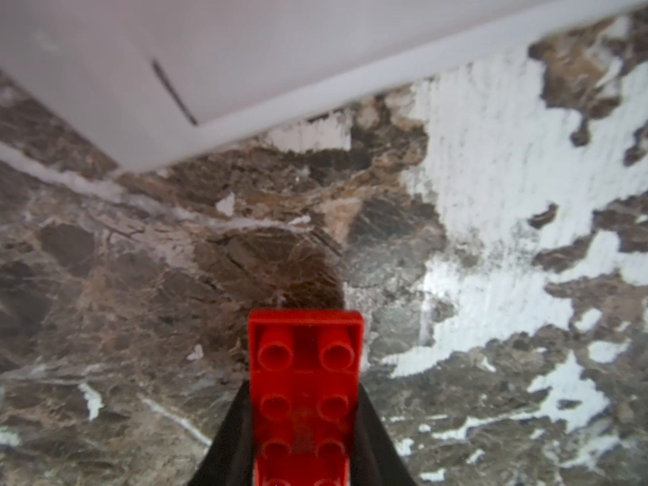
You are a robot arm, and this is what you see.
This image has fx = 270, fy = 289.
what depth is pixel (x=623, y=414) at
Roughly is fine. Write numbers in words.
thirteen centimetres
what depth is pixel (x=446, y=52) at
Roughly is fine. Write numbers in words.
seven centimetres
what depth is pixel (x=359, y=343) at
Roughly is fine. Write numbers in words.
eight centimetres
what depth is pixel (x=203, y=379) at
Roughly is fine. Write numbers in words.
ten centimetres
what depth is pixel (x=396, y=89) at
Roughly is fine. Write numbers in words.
eight centimetres
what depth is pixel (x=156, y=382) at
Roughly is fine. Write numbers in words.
ten centimetres
